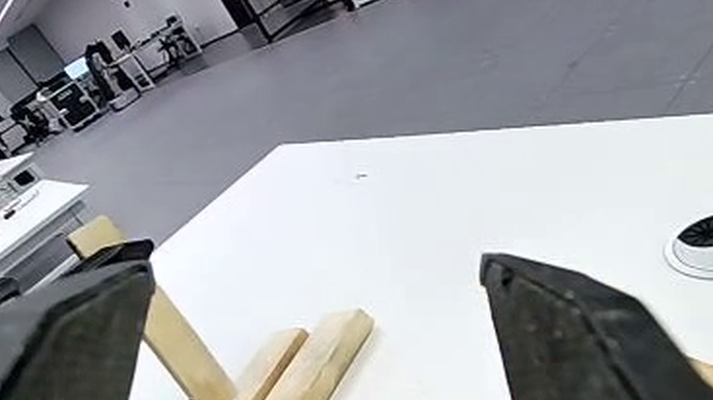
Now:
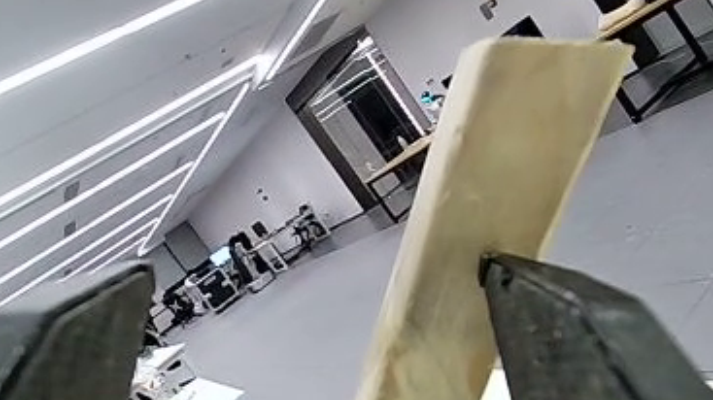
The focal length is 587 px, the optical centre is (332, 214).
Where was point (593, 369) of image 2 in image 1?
on the gripper
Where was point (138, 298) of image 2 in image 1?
on the gripper
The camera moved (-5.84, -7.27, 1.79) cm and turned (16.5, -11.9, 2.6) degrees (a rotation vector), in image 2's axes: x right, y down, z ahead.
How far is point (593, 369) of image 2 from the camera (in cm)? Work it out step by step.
Same point in image 1: it moves with the camera, so can't triangulate
Estimated depth ≈ 6.7 cm
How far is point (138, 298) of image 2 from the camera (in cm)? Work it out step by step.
Same point in image 1: it moves with the camera, so can't triangulate
Estimated depth ≈ 9.4 cm
